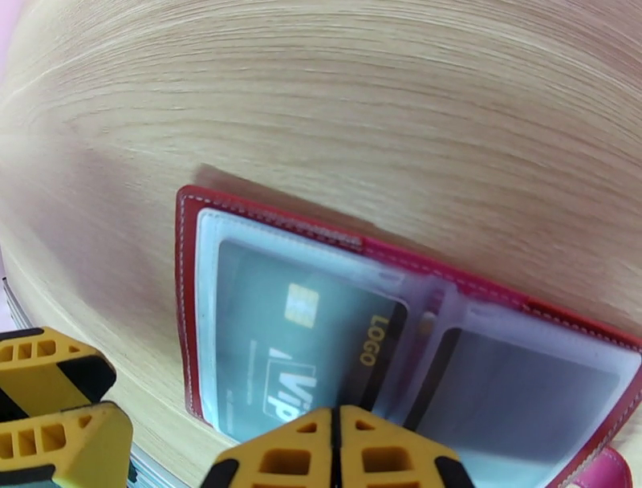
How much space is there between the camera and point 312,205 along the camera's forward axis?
0.087 metres

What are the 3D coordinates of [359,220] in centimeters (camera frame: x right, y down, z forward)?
(0.6, -0.8, 8.4)

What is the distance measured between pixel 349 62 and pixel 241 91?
32 mm

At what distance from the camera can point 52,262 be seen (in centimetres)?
17.5

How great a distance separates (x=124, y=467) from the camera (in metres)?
0.080

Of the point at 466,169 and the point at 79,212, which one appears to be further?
the point at 79,212

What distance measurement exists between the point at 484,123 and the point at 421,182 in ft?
0.068

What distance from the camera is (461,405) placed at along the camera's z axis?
77mm

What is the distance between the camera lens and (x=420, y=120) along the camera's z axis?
0.071m

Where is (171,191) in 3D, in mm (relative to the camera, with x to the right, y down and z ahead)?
(-56, -21, 105)

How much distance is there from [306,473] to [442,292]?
5.6 cm

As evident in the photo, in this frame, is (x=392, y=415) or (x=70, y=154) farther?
(x=70, y=154)

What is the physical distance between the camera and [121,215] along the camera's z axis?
0.121 m

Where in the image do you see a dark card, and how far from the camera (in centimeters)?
[281, 353], 9.4 centimeters

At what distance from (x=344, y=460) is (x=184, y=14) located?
14.0cm

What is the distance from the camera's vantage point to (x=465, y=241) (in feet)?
0.246

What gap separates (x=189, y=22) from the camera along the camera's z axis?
0.085 metres

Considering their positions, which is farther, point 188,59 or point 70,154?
point 70,154
